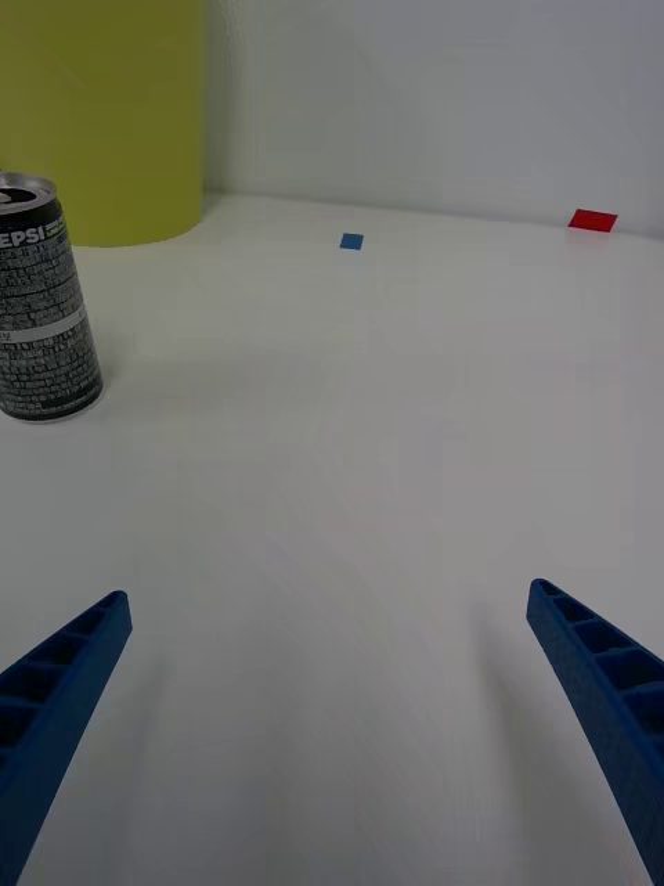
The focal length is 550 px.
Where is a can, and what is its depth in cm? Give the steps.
Location: (47, 349)
Edge pixels: (51, 183), (51, 420)
Apparent size = 420 - 183 = 237 px
Physical size: about 10.8 cm
Depth = focal length * physical size / apparent size = 550 * 10.8 / 237 = 25.1 cm
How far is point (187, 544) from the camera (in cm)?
21.7
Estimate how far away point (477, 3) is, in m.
0.461
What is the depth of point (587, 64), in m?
0.483
